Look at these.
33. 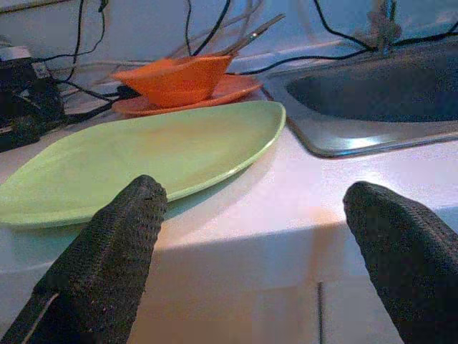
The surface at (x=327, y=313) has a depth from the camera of 181 millimeters.
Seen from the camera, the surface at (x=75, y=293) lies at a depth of 55 millimeters.
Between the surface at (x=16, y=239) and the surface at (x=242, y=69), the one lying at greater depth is the surface at (x=242, y=69).
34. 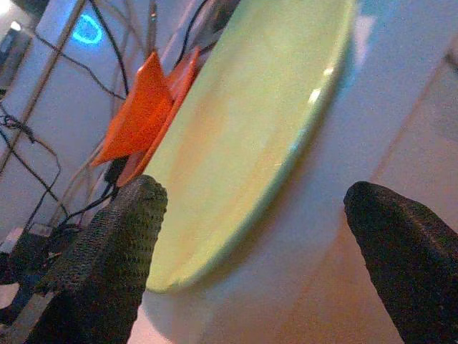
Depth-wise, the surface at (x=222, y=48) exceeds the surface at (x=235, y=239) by 190 millimeters.
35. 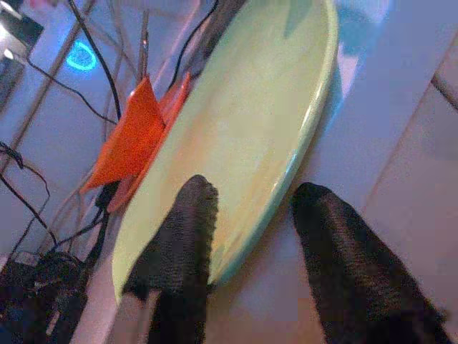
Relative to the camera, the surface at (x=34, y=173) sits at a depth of 534 millimeters.
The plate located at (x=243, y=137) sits 160 millimeters from the camera.
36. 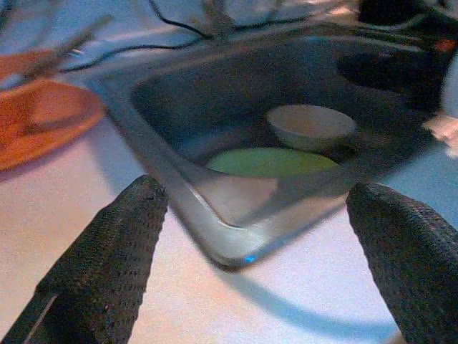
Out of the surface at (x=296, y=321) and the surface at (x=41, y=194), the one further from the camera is the surface at (x=41, y=194).
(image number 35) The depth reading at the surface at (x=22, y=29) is 540 millimeters.
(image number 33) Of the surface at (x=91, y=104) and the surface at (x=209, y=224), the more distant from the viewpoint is the surface at (x=91, y=104).
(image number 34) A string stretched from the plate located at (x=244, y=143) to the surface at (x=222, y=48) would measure 170 millimeters.
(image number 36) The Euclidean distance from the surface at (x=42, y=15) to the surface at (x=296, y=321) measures 523 millimeters.
